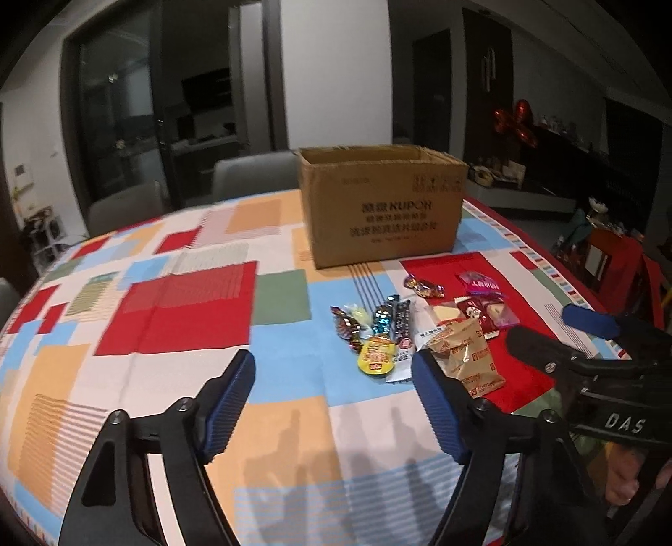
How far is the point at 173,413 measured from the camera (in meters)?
0.065

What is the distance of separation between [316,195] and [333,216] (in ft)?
0.124

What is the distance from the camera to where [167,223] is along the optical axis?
0.585 meters

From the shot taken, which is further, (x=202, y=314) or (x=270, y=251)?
(x=270, y=251)

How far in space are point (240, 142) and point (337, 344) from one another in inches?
63.55

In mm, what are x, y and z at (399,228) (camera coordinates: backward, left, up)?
(-353, -94, 81)

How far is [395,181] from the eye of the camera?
30.6 centimetres

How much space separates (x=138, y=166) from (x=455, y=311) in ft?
6.242

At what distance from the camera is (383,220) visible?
1.118ft

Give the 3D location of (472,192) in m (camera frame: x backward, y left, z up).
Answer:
(-2.081, -1.320, 0.888)

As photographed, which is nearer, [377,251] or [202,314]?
[202,314]

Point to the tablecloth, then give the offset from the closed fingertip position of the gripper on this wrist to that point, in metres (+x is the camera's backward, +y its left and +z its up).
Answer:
(177, 378), offset (-0.097, 0.167, -0.064)

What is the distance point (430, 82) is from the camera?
2220 millimetres

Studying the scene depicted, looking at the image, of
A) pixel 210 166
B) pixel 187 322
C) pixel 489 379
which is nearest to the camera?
pixel 489 379

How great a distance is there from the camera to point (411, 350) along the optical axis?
0.230 m

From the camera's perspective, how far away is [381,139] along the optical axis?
1.305 metres

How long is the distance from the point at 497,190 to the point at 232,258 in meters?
2.461

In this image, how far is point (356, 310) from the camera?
29.2 centimetres
